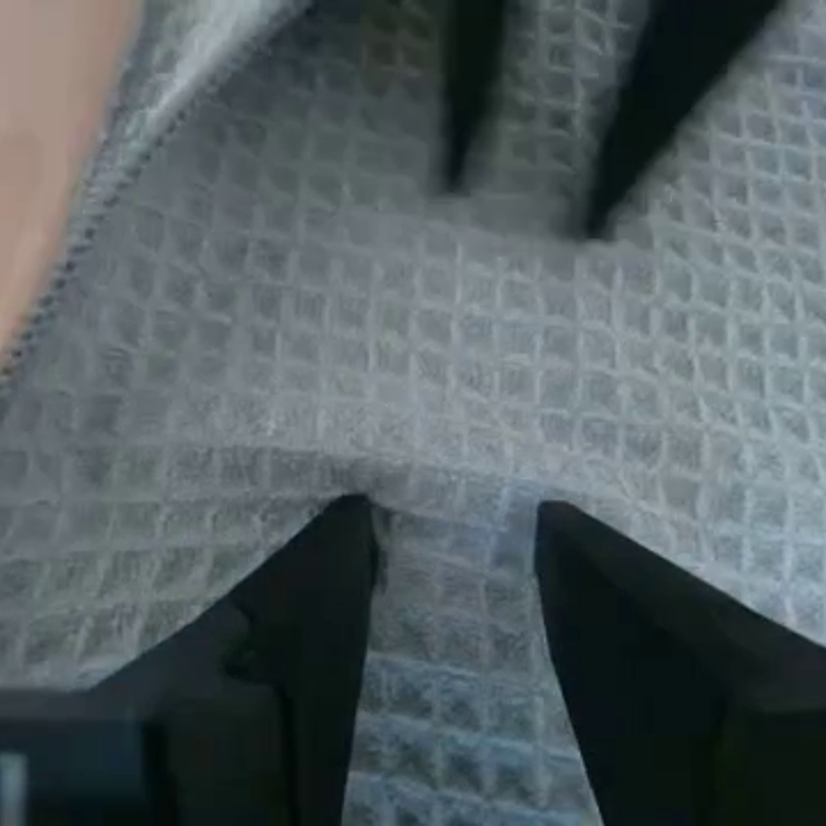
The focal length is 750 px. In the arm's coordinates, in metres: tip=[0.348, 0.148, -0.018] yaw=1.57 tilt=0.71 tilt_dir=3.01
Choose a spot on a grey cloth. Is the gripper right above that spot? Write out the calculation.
Grey cloth: pixel (806, 379)
Going straight down, the gripper lands at: (466, 537)
Gap right in the image ~ 0.057 m
Gap up in the image ~ 0.027 m
Image right, in the arm's axes = (cos(yaw), sin(yaw)) = (cos(1.57), sin(1.57)) = (0.001, 1.000)
Image up, in the arm's axes = (-sin(yaw), cos(yaw)) = (-1.000, 0.001)
Move = gap right * image right + gap up * image up = 0.057 * (0.001, 1.000) + 0.027 * (-1.000, 0.001) = (-0.027, 0.057) m
Target = tip + move = (0.348, 0.148) + (-0.027, 0.057) = (0.321, 0.205) m
Distance to move = sqrt((-0.027)**2 + 0.057**2) = 0.063 m
Lined up (within 0.02 m)? 0.063 >= 0.02, so no
